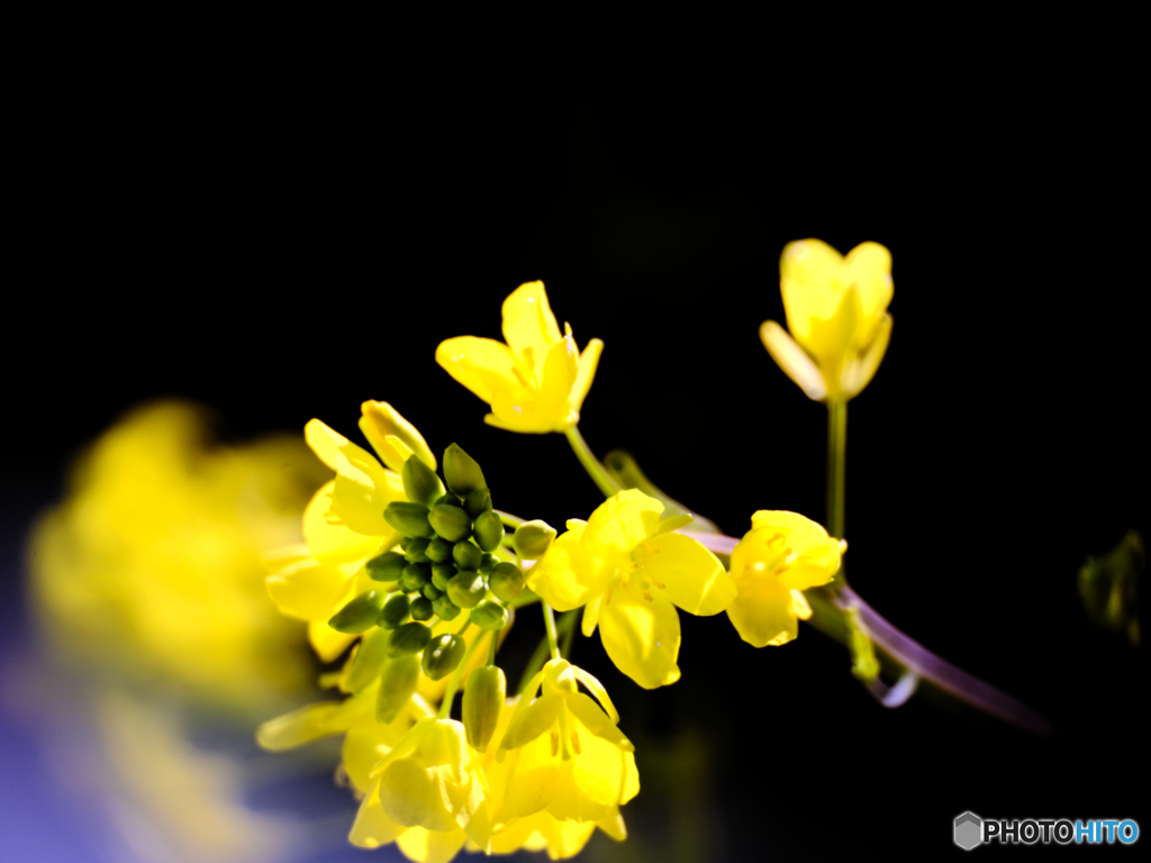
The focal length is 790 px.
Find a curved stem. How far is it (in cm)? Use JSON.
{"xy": [902, 652], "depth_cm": 8.3}
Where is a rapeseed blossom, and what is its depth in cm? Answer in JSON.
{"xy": [633, 583], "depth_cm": 6.6}
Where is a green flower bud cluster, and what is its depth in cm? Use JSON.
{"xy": [429, 580], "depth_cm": 7.0}
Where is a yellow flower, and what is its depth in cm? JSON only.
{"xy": [343, 524], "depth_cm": 7.2}
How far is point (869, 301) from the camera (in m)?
0.08
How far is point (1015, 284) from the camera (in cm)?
11.8
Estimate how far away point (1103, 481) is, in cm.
11.6
